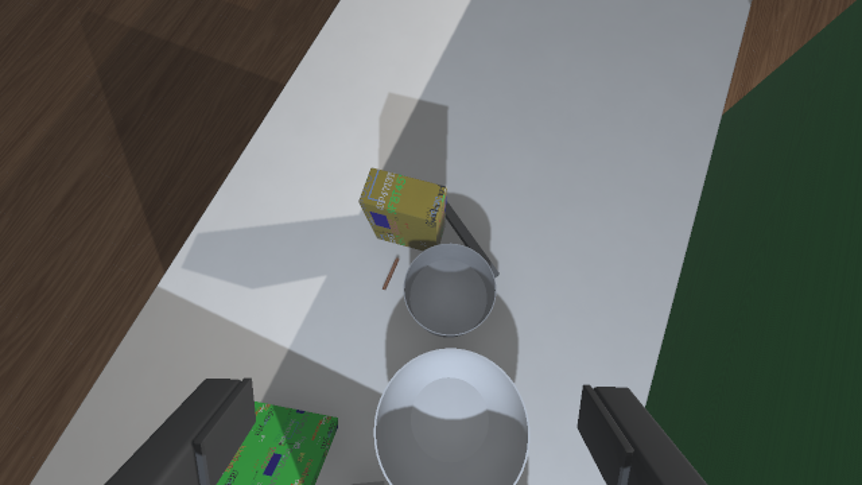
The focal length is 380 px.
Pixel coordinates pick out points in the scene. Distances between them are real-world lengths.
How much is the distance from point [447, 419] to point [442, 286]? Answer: 15.4 centimeters
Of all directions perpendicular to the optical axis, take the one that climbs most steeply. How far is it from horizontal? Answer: 17°
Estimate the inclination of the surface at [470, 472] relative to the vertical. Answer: 43°
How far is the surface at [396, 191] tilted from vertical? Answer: 90°
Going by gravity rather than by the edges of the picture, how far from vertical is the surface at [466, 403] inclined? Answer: 90°
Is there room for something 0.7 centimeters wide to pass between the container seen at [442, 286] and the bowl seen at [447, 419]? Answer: Yes
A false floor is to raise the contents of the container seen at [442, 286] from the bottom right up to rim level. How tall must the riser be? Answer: 6.5 centimeters
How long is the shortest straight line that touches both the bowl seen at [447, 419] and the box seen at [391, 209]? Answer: 12.0 centimeters
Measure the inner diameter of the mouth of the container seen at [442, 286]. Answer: 10.0 centimeters
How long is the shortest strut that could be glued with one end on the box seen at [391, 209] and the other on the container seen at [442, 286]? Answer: 0.6 centimeters
